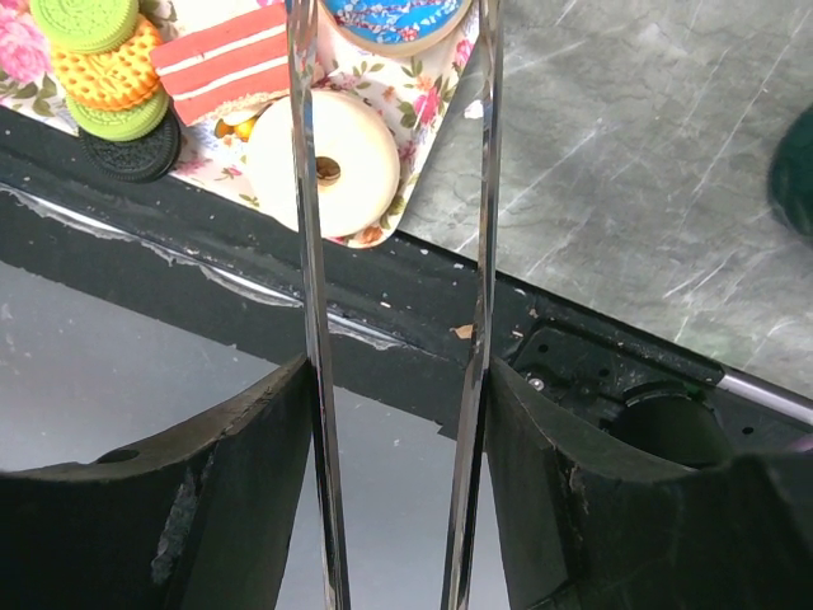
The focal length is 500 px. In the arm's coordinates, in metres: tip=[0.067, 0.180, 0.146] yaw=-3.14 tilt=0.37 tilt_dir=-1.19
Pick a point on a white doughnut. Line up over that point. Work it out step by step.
White doughnut: at (351, 136)
Where the gripper would land: (445, 208)
Error right in the picture ≈ -0.039 m
Error up in the picture ≈ 0.043 m
Picture right, in the arm's axes = (cos(yaw), sin(yaw)) = (cos(-3.14), sin(-3.14)) = (-1.000, -0.002)
Picture up, in the arm's axes = (-sin(yaw), cos(yaw)) = (0.002, -1.000)
Move = error right × picture right + error up × picture up = -0.039 × (-1.000, -0.002) + 0.043 × (0.002, -1.000) = (0.039, -0.043) m
Goal = tip + move = (0.067, 0.180) + (0.039, -0.043) = (0.106, 0.137) m
Length of the move = √(0.039² + (-0.043)²) = 0.058 m
Lined up already (within 0.02 m)? 0.058 ≥ 0.02, so no
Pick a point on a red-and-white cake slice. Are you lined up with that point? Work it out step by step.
Red-and-white cake slice: at (226, 69)
Where the gripper would land: (445, 208)
Error right in the picture ≈ -0.093 m
Error up in the picture ≈ 0.070 m
Picture right, in the arm's axes = (cos(yaw), sin(yaw)) = (cos(-3.14), sin(-3.14)) = (-1.000, -0.002)
Picture up, in the arm's axes = (-sin(yaw), cos(yaw)) = (0.002, -1.000)
Move = error right × picture right + error up × picture up = -0.093 × (-1.000, -0.002) + 0.070 × (0.002, -1.000) = (0.093, -0.070) m
Goal = tip + move = (0.067, 0.180) + (0.093, -0.070) = (0.160, 0.110) m
Length of the move = √(0.093² + (-0.070)²) = 0.116 m
Lined up (within 0.02 m)? 0.116 ≥ 0.02, so no
